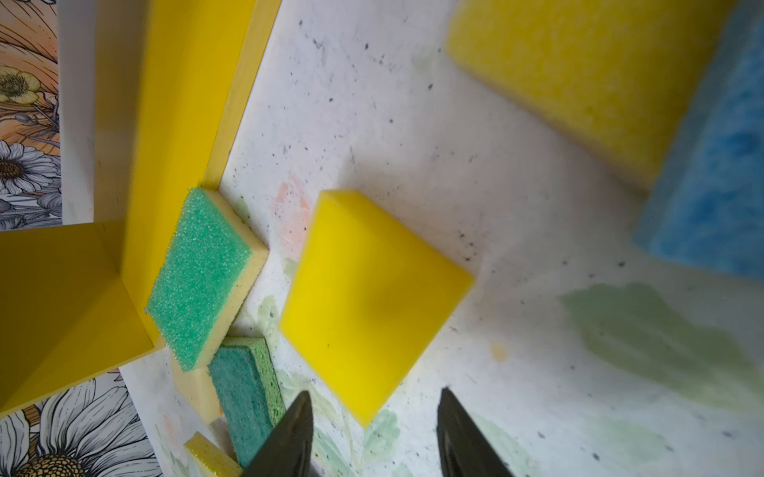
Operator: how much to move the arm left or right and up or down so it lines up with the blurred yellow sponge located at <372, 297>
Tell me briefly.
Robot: Move 0.0 inches right and 0.8 inches up.
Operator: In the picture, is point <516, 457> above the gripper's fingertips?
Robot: No.
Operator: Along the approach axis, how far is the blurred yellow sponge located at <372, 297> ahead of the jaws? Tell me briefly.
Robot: Around 1.2 inches to go.
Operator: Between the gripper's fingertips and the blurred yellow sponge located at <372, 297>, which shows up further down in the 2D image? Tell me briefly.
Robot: In the 2D image, the gripper's fingertips appear further down.
